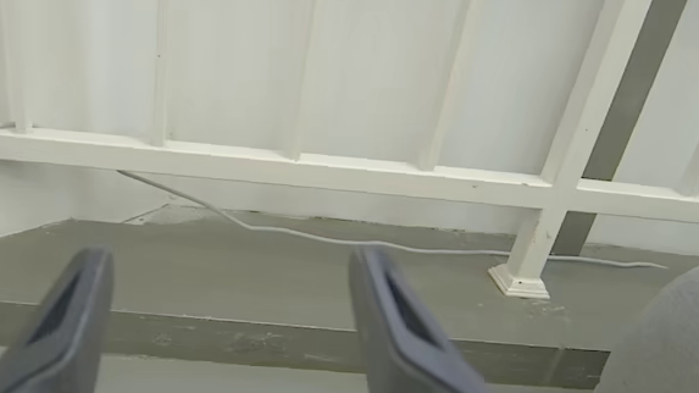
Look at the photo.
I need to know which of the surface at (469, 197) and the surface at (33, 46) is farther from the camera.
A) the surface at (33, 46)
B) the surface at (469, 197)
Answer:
B
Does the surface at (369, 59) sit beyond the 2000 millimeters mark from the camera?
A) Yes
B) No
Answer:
B
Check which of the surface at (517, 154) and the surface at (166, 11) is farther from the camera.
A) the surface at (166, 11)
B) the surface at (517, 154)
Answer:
B
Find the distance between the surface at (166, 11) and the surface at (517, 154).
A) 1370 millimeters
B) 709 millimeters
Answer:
B
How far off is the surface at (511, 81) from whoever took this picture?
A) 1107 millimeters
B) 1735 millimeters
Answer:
A
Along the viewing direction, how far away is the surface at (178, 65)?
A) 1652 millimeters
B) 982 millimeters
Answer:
B
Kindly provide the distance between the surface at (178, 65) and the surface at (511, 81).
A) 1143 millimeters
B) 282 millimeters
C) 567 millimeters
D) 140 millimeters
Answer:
C
